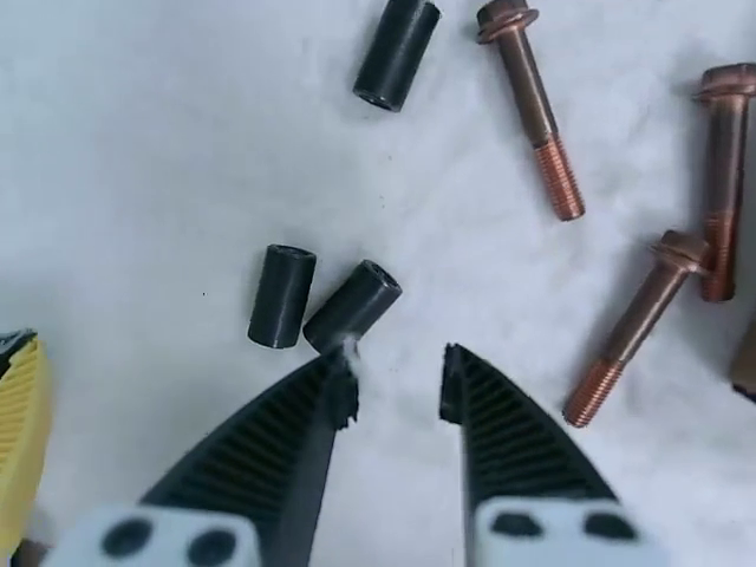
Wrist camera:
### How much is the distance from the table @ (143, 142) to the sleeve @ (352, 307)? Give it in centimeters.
About 10.0 centimeters

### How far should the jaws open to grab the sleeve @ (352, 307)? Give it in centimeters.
About 1.7 centimeters

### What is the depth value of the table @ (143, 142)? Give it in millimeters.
About 198 millimeters

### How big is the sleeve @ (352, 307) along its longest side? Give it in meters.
About 0.037 meters

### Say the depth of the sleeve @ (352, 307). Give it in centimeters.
About 18.2 centimeters

